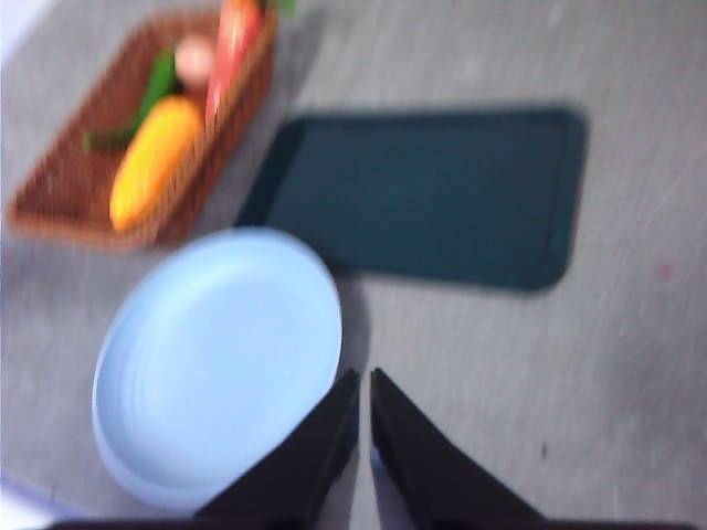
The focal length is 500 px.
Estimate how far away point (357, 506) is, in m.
0.296
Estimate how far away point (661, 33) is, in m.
0.384
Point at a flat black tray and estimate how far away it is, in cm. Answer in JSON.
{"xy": [431, 193], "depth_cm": 37.7}
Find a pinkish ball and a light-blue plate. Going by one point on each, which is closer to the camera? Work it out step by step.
Pinkish ball: pixel (193, 61), depth: about 50.8 cm
Light-blue plate: pixel (215, 359), depth: about 37.8 cm
Compare the depths: 37.8 < 50.8
Closer: light-blue plate
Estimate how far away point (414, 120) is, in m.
0.419
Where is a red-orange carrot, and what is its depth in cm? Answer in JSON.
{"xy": [234, 44], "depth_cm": 45.5}
